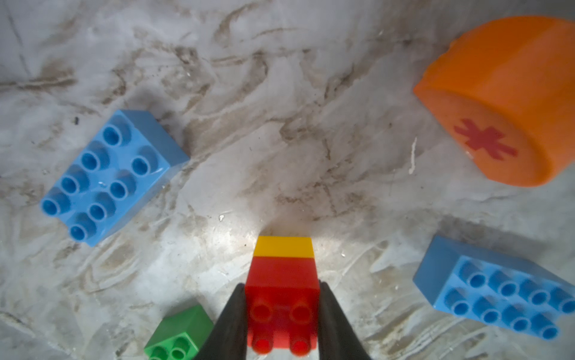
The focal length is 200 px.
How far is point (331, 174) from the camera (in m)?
0.111
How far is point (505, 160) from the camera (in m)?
0.086
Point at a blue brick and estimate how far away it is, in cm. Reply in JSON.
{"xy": [132, 158], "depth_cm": 9.2}
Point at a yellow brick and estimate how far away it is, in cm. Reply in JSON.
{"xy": [272, 246], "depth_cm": 11.0}
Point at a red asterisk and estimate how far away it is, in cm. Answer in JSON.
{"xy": [484, 139], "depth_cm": 8.6}
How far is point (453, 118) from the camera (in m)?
0.091
